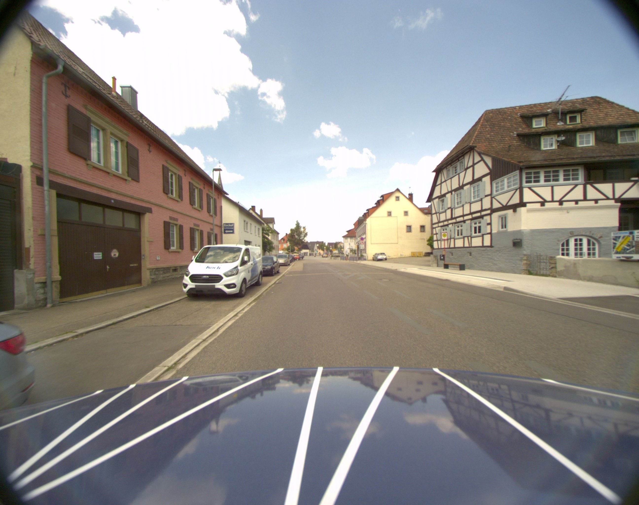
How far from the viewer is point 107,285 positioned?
8968 mm

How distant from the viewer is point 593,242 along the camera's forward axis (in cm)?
1205

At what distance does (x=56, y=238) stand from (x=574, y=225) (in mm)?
22564

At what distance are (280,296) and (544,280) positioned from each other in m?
12.2

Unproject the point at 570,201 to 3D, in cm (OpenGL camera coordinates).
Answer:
(1341, 289, -1203)

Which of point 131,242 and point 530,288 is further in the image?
point 131,242

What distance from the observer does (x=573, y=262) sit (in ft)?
32.6

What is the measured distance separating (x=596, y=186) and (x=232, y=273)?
18.5m

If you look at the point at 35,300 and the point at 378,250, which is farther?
the point at 378,250

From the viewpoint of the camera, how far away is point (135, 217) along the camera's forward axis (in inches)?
416

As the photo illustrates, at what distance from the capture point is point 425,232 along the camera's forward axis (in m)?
43.5

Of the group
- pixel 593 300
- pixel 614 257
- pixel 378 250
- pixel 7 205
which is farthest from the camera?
pixel 378 250

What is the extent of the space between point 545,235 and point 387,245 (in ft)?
103

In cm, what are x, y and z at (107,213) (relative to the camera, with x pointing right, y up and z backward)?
(-864, 168, -910)

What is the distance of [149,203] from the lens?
36.4 ft

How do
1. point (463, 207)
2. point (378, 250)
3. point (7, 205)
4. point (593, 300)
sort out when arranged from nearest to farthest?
point (7, 205) < point (593, 300) < point (463, 207) < point (378, 250)

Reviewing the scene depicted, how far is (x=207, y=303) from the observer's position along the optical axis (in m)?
7.76

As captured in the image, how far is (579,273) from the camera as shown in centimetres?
968

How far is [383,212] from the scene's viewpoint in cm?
4376

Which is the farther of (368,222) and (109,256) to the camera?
(368,222)

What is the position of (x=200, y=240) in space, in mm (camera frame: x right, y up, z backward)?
(-8951, 1087, -16706)

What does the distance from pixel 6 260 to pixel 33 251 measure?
1.68 ft

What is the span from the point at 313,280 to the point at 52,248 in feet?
34.6
